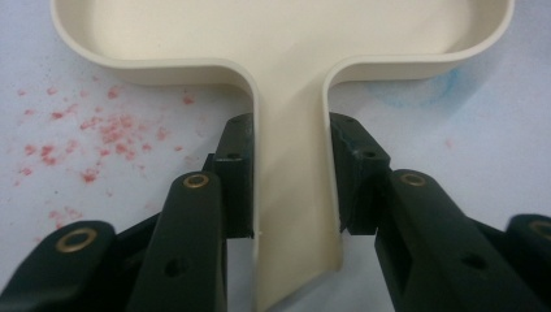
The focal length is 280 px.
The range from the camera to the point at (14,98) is 4.8 in.
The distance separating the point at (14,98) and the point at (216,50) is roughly 3.6 in.
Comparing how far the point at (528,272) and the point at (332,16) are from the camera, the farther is the point at (332,16).
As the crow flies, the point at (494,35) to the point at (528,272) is 3.2 in.
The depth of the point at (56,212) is 4.4 in.
